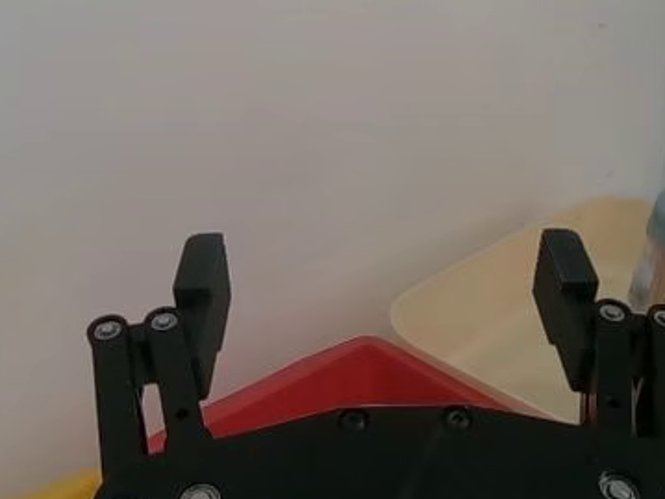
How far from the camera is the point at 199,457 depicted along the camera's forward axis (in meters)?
0.128

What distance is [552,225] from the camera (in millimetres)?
716

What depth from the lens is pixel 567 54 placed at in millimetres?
667

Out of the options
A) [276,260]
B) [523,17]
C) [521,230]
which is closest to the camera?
[276,260]

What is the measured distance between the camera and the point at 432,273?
64.0 cm

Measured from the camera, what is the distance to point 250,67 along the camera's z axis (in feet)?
1.433

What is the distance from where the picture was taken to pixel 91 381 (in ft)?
1.382

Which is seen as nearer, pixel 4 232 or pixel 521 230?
pixel 4 232

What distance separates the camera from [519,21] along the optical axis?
601 millimetres

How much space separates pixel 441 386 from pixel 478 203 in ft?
0.822

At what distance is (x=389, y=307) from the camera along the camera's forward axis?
61.0cm

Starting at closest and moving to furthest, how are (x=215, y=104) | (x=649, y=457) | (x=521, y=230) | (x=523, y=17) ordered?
(x=649, y=457)
(x=215, y=104)
(x=523, y=17)
(x=521, y=230)

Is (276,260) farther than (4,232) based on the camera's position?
Yes

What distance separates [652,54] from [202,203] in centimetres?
57.8

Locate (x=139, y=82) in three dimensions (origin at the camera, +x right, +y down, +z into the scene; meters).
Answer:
(-0.102, -0.089, 0.388)

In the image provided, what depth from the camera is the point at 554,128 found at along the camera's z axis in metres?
0.694

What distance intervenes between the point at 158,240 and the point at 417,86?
9.33 inches

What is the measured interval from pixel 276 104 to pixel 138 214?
0.370 ft

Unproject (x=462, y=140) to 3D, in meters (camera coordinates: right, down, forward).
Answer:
(0.110, -0.093, 0.607)

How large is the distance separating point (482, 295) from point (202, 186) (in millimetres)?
297

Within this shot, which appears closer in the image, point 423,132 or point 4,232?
point 4,232

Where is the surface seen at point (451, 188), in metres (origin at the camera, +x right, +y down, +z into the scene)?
(0.102, -0.053, 0.619)

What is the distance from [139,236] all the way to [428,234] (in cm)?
27.7
